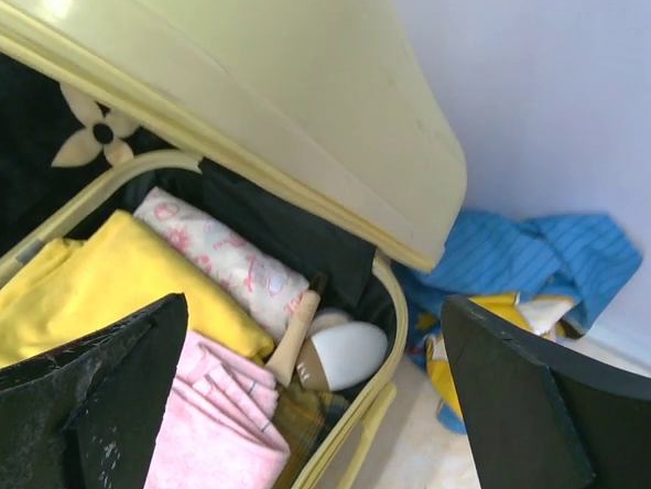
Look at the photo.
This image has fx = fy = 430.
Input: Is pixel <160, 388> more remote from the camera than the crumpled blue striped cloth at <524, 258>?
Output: no
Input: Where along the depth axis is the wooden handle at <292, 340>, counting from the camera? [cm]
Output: About 41.8 centimeters.
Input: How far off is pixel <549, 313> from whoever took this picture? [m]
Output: Looks like 0.394 meters.
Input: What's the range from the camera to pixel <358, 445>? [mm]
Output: I'd estimate 376 millimeters.
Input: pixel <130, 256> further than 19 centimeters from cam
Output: yes
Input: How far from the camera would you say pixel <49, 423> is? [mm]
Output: Close to 73 millimeters.
